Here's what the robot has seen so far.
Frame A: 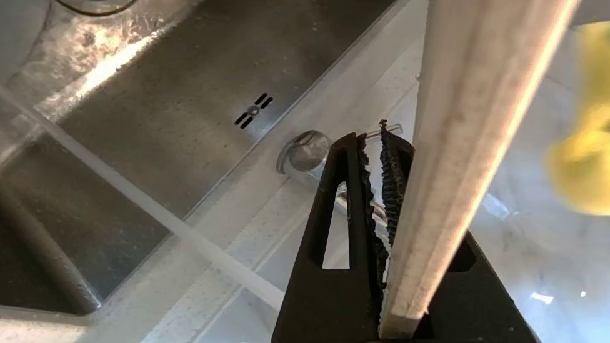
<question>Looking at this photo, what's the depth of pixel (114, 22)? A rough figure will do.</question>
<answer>0.46 m</answer>
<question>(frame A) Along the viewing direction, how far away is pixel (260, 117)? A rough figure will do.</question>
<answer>0.45 m</answer>
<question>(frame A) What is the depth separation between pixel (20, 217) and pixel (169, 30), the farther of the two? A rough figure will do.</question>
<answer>0.08 m</answer>
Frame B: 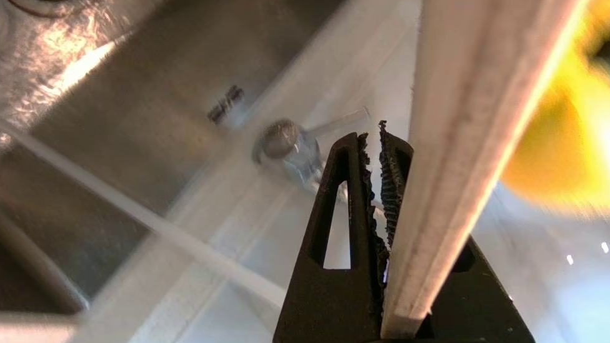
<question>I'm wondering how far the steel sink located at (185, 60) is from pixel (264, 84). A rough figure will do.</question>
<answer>0.10 m</answer>
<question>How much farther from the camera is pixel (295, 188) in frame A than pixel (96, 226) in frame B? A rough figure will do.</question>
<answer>0.07 m</answer>
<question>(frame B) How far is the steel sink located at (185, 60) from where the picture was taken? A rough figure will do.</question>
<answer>0.49 m</answer>
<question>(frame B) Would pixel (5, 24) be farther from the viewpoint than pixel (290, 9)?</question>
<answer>No</answer>
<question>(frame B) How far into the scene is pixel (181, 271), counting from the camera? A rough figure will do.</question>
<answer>0.48 m</answer>
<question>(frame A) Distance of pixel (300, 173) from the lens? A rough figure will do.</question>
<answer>0.42 m</answer>
